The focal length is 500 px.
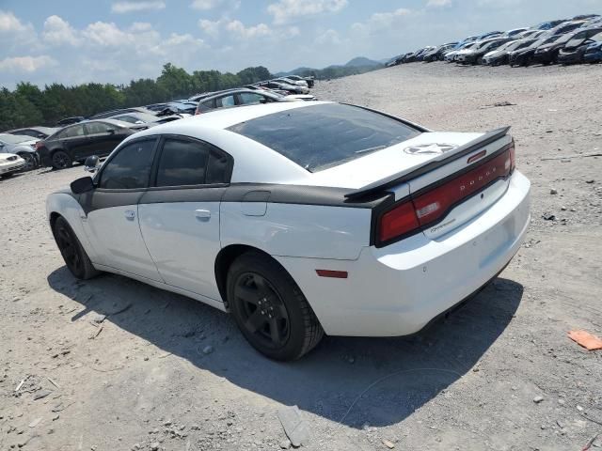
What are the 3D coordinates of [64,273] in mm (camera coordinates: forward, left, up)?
(5867, 2765, -566)

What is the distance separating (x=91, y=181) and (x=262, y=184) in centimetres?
239

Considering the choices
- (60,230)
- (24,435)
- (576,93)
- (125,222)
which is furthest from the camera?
(576,93)

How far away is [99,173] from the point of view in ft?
15.7

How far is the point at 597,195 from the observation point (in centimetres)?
525

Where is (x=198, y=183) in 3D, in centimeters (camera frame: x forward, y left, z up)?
(365, 75, 30)

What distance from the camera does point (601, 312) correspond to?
336 centimetres

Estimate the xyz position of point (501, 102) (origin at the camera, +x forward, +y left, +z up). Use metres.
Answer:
(14.23, -5.69, 3.48)

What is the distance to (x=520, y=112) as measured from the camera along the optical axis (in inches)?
474

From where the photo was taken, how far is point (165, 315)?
4438mm

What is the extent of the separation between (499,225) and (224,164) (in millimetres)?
1856

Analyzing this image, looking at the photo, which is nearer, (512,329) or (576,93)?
(512,329)

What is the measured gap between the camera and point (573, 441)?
2.40m

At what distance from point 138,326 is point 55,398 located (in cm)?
95

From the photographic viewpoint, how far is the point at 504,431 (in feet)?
8.28

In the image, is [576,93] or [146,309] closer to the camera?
[146,309]

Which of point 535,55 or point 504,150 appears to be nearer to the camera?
point 504,150

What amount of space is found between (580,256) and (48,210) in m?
5.31

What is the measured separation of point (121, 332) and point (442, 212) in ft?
9.50

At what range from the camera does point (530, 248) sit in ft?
14.7

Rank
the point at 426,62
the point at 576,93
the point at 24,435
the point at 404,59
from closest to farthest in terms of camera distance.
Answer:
1. the point at 24,435
2. the point at 576,93
3. the point at 426,62
4. the point at 404,59

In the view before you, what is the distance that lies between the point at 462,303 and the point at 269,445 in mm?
1361

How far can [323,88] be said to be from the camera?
4009 cm
